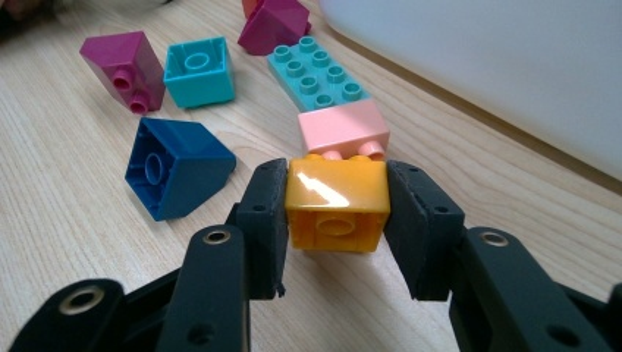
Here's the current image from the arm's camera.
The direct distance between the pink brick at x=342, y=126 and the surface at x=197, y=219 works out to 2.9 inches.
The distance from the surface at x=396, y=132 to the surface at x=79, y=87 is 7.7 inches.
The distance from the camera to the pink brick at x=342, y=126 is 4.6 inches.
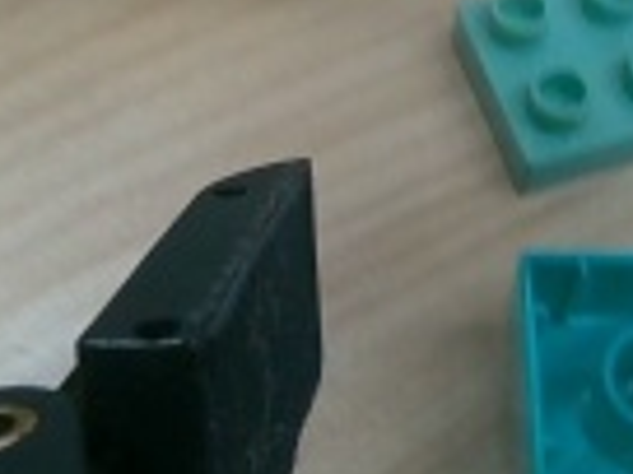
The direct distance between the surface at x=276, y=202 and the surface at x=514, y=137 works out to 2.5 inches.
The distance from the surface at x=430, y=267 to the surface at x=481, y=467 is 1.2 inches.
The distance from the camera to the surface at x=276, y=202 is 3.7 inches.
